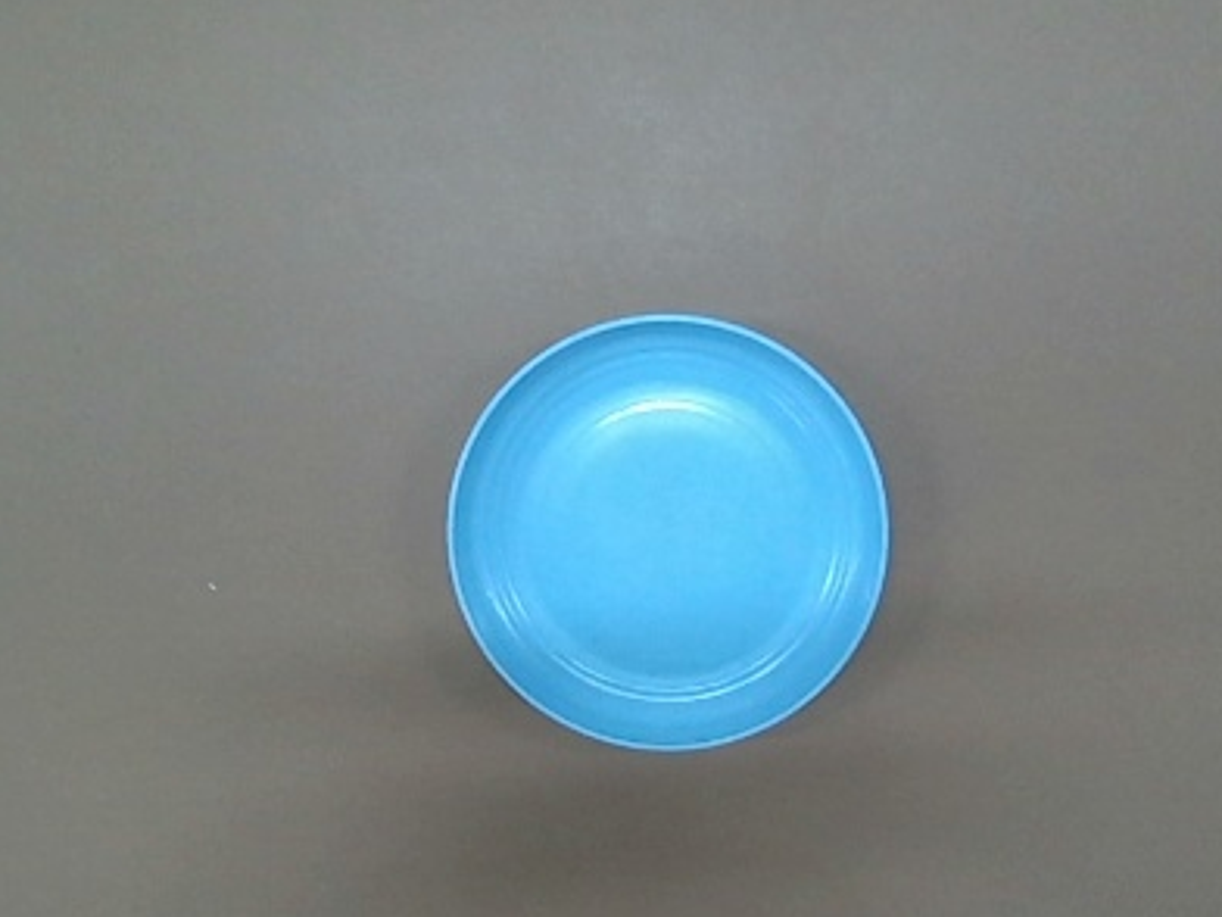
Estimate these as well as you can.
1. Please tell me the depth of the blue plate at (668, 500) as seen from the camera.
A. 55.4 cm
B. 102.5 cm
A
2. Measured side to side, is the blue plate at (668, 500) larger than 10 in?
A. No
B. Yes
A
